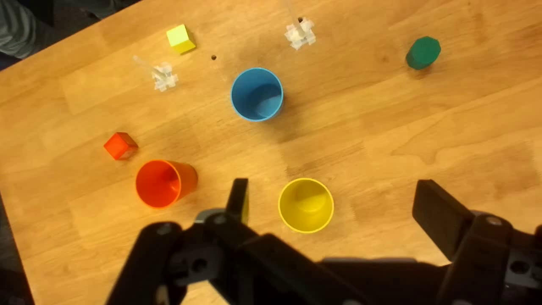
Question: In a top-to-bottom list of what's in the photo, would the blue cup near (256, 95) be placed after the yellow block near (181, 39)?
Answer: Yes.

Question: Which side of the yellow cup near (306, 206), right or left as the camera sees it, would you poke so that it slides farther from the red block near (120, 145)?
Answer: Left.

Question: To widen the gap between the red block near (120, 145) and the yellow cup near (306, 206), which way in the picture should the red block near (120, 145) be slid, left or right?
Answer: Left.

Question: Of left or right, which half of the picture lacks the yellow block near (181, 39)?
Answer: Right.

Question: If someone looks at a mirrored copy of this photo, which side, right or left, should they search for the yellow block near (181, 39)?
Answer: Right.

